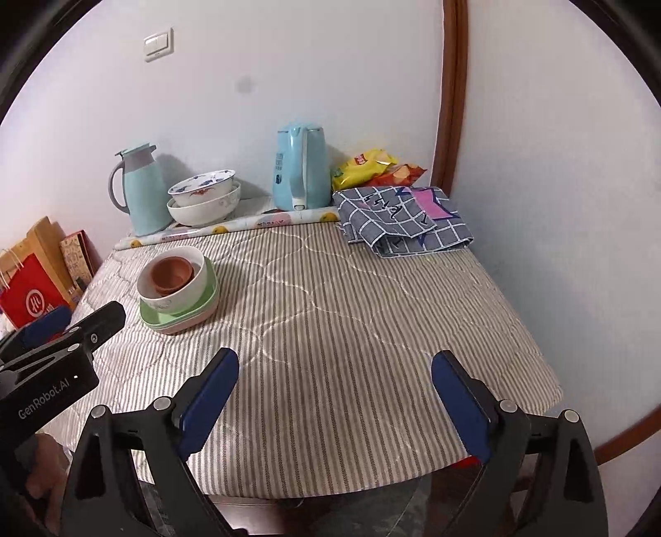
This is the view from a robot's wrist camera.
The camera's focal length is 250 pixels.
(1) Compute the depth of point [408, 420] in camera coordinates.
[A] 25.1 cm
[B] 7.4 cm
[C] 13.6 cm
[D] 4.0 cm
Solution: [A] 25.1 cm
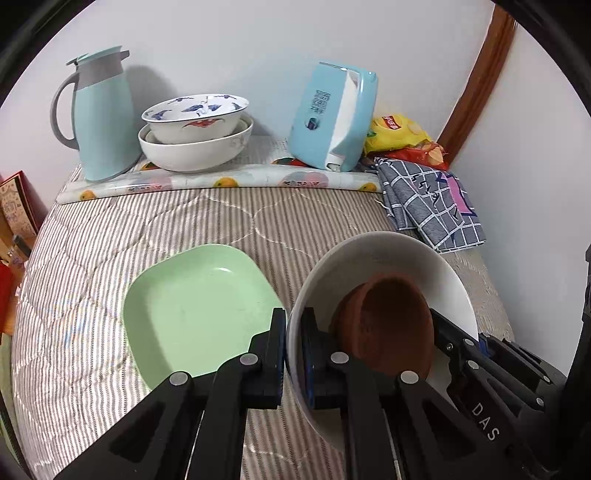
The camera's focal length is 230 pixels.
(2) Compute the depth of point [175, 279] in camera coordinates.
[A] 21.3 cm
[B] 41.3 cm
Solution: [A] 21.3 cm
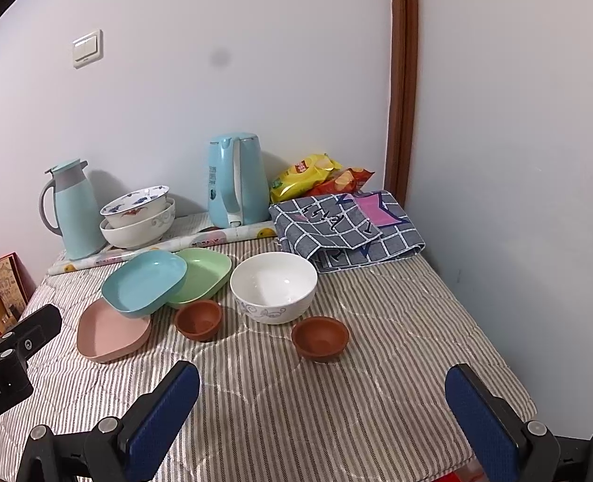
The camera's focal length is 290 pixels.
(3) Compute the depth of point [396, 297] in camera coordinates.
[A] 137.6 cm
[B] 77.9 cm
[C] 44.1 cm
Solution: [C] 44.1 cm
